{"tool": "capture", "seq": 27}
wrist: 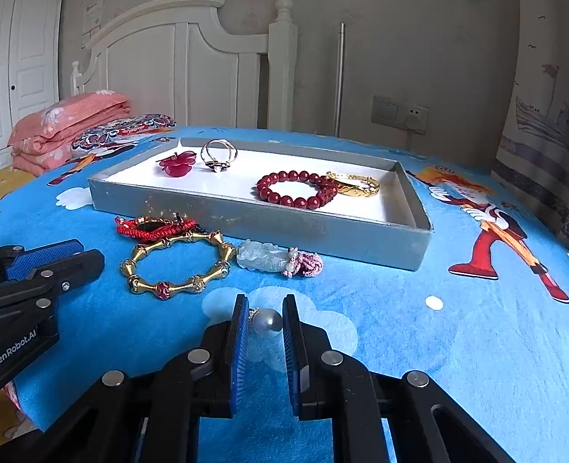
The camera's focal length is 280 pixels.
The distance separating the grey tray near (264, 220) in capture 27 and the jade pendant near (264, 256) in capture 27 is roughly 1.2 inches.
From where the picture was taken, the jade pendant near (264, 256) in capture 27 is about 6.6 inches away.
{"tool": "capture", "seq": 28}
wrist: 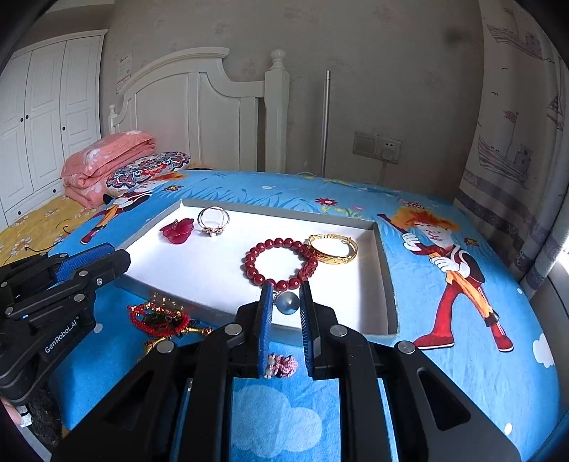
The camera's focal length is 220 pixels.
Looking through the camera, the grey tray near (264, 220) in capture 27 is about 7.4 inches away.
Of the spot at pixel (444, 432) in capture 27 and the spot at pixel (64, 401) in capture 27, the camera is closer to the spot at pixel (444, 432) in capture 27.
